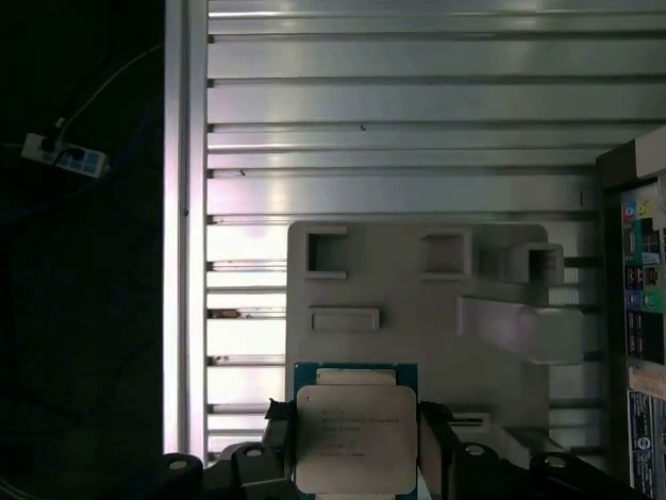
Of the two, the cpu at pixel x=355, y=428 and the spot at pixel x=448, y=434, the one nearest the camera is the spot at pixel x=448, y=434.
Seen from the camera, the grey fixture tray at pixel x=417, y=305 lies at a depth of 13.6 inches.
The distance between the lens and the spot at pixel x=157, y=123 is 47.0 inches.
